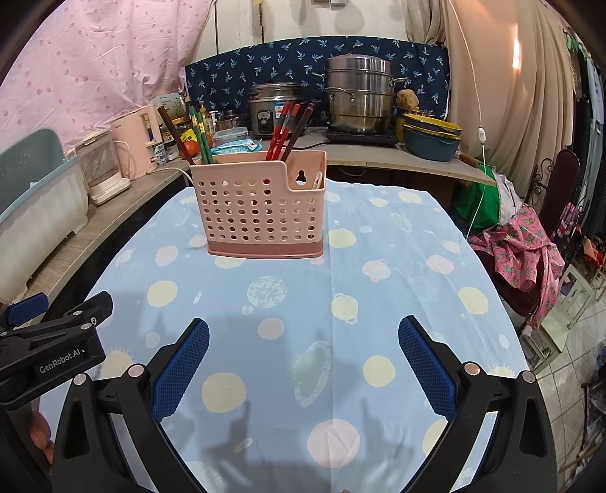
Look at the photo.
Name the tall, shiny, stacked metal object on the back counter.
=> A steel steamer pot
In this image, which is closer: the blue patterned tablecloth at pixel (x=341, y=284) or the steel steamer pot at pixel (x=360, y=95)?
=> The blue patterned tablecloth.
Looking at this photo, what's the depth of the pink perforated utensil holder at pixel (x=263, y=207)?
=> About 304 mm.
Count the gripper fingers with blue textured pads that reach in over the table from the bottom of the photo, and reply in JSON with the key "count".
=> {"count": 2}
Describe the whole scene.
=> A gripper reaches over a table covered with a light blue cloth printed with pale dots and planets, where a pink perforated holder contains chopstick-like sticks. Behind it, cooking appliances and pots stand on a counter against a dark blue patterned backing. A pink curtain hangs on the left, and a beige curtain, hanging clothes and a chair draped with fabric are on the right.
